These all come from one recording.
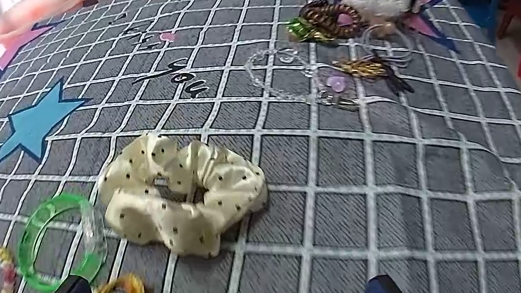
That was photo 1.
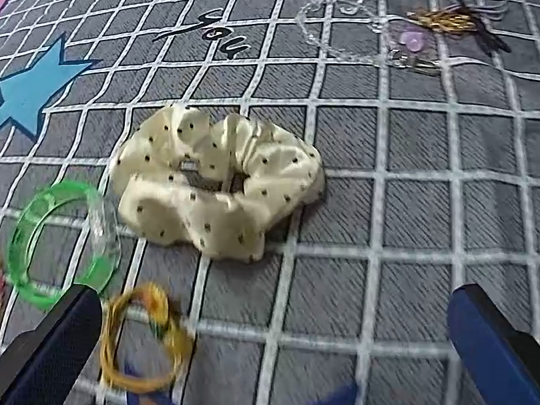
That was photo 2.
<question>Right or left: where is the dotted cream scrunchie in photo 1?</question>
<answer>left</answer>
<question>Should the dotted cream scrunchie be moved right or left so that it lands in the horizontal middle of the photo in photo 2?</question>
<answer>right</answer>
